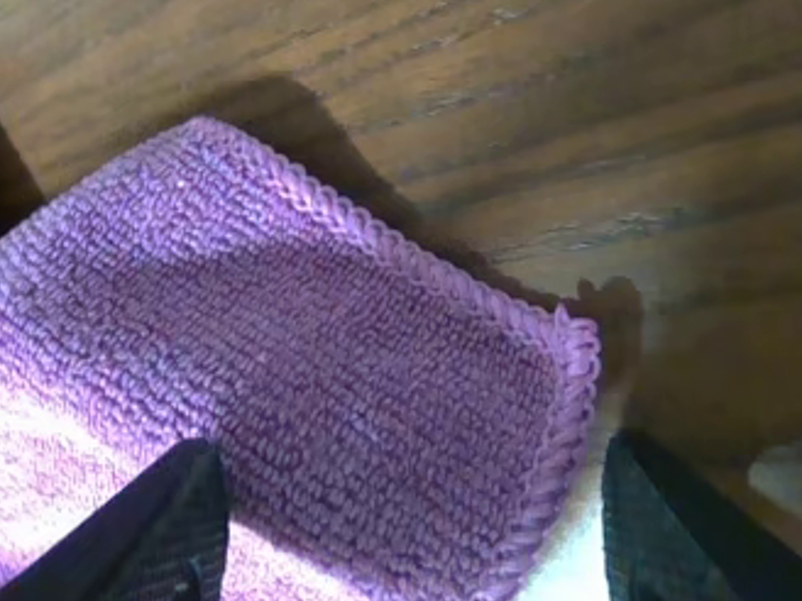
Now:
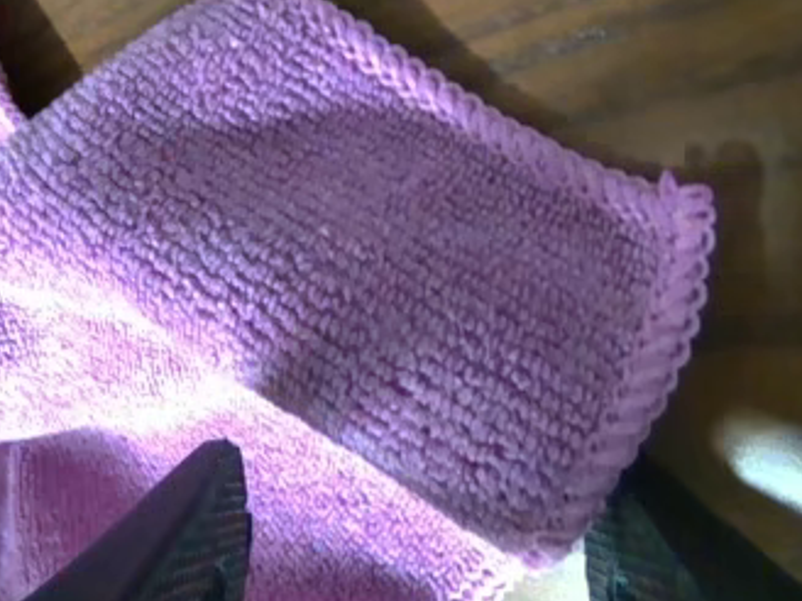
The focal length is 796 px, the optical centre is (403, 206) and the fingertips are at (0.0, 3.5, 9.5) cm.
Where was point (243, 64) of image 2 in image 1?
[188, 203]
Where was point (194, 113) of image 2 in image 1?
[143, 247]
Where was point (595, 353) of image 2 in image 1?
[501, 468]
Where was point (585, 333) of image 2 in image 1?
[492, 450]
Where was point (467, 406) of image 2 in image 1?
[389, 520]
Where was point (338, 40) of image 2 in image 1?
[275, 181]
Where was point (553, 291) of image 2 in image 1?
[464, 412]
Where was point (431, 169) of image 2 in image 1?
[358, 299]
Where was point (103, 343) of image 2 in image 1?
[49, 458]
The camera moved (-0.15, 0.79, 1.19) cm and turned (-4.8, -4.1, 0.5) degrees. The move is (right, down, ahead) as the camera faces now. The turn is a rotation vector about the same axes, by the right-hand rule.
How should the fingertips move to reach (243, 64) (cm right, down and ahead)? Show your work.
Match in image 1: (188, 203)
Lens distortion: small
Without the rotation = (188, 203) rotated by (4.8, 4.1, -0.5) degrees = (247, 138)
Disparity in y = 138 - 64 = 74 px
Pixels from centre = 138 - 206 = -68 px
Depth = (focal length × move down - pixels from centre × move ahead) / disparity = (796 × 0.79 - (-68) × 1.19) / 74 = (628.84 - (-80.92)) / 74 = 709.76 / 74 = 9.6 cm
Right of the camera = (x - centre x) × depth / focal length = (243 - 403) × 9.6 / 796 = -1.9 cm
Down from the camera = (y - centre y) × depth / focal length = (64 - 206) × 9.6 / 796 = -1.7 cm
Offset = (right, down, depth) - fingertips = (-1.9, -1.7, 9.6) - (0.0, 3.5, 9.5) = (-1.9, -5.2, 0.1) cm
Between the fingers? no
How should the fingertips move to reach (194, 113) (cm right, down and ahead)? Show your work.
Match in image 1: (143, 247)
Lens distortion: small
Without the rotation = (143, 247) rotated by (4.8, 4.1, -0.5) degrees = (205, 182)
Disparity in y = 182 - 113 = 69 px
Pixels from centre = 182 - 206 = -24 px
Depth = (focal length × move down - pixels from centre × move ahead) / disparity = (796 × 0.79 - (-24) × 1.19) / 69 = (628.84 - (-28.56)) / 69 = 657.4 / 69 = 9.5 cm
Right of the camera = (x - centre x) × depth / focal length = (194 - 403) × 9.5 / 796 = -2.5 cm
Down from the camera = (y - centre y) × depth / focal length = (113 - 206) × 9.5 / 796 = -1.1 cm
Offset = (right, down, depth) - fingertips = (-2.5, -1.1, 9.5) - (0.0, 3.5, 9.5) = (-2.5, -4.6, 0.0) cm
Between the fingers? no
